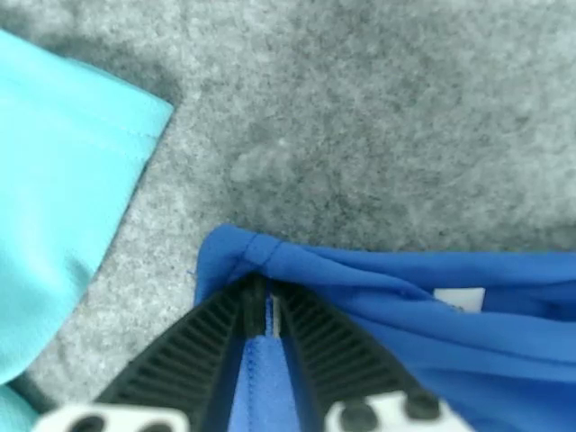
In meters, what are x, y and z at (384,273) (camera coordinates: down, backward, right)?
(0.016, -0.117, 0.028)

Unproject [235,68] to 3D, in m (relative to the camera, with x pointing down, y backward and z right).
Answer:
(-0.041, -0.113, -0.014)

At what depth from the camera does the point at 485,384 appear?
11.7 centimetres

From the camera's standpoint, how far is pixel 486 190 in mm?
120

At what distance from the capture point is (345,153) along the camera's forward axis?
0.12 meters

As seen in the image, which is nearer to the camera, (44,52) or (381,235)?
(44,52)

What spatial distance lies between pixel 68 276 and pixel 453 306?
10.9cm

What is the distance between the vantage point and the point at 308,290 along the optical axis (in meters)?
0.12

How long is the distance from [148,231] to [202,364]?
52mm

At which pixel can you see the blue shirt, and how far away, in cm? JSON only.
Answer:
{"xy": [405, 297], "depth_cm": 11.7}

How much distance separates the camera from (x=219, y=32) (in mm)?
111

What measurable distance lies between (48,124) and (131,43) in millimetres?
31

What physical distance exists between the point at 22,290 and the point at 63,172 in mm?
33

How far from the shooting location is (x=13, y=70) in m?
0.10

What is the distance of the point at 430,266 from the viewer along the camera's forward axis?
11.6cm

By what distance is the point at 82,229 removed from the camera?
111 mm
